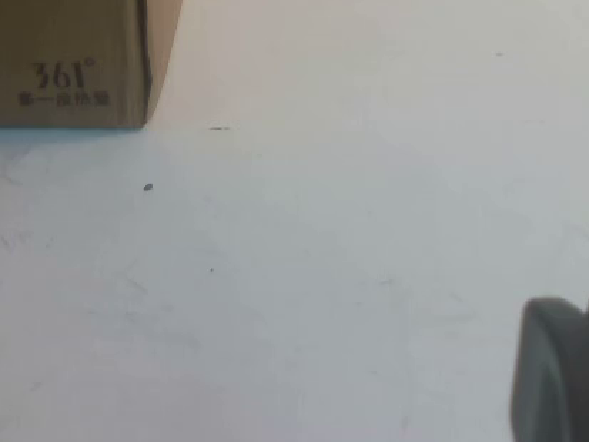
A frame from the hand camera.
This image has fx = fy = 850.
Between the surface at <459, 253> and the surface at <63, 99>, the one closer to the camera is the surface at <459, 253>.
The distance between the lens and the surface at <180, 146> is 34cm.
The surface at <300, 371> appears at a camera distance of 26cm.
The estimated depth of the surface at <144, 37> from the camera is 32cm.
The segment joining the surface at <63, 99> and the surface at <184, 153> has a length of 5cm.
Measured from the camera, the surface at <184, 153> is 34cm away.
